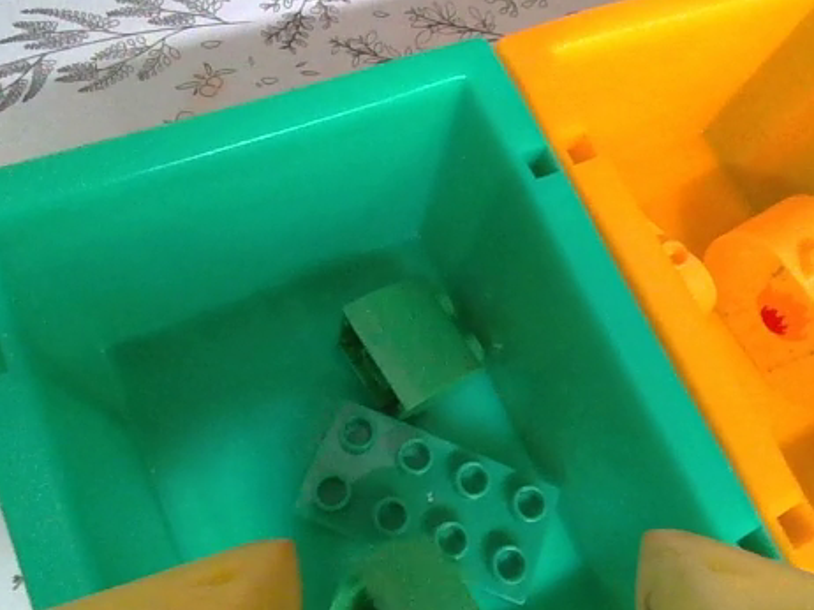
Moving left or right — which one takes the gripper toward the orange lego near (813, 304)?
right
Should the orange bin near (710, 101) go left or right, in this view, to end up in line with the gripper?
left
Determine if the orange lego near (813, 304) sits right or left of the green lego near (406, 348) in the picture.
right
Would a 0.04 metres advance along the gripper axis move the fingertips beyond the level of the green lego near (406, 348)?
no
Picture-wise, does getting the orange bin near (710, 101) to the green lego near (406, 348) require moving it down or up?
down
